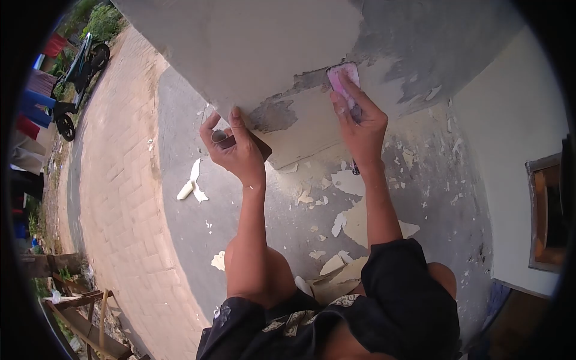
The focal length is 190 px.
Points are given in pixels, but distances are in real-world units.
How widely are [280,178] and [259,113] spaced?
40.6 cm

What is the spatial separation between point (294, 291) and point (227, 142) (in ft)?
1.176

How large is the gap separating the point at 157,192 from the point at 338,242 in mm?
937

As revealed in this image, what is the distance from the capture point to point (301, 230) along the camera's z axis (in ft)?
2.062

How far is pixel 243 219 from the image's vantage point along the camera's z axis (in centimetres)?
27.8

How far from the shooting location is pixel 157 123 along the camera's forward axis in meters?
0.882

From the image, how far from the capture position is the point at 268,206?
65.2cm

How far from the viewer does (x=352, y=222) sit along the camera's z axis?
1.975 ft

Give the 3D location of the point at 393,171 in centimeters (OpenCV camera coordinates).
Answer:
(35.9, -3.3, 59.3)

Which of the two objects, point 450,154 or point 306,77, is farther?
point 450,154

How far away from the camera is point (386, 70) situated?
0.811ft

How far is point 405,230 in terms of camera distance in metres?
0.560

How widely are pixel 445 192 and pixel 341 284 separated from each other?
53.6 centimetres

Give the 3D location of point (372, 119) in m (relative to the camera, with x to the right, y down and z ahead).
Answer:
(0.104, -0.081, 0.216)

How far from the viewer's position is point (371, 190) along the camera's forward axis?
0.934 ft

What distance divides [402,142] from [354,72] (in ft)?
1.637

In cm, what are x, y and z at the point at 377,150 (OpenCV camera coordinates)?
(12.4, -4.6, 25.0)

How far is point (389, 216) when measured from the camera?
0.298 m

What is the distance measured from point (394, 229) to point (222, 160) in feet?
1.069
